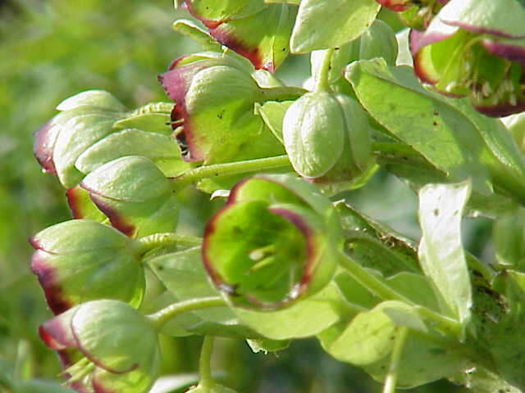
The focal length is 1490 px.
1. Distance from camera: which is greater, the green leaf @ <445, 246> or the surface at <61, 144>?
the surface at <61, 144>
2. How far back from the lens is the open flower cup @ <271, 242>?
229 mm
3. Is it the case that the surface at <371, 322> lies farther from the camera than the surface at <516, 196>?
no
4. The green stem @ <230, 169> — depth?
254 mm
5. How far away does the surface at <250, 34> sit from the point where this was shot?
263 mm
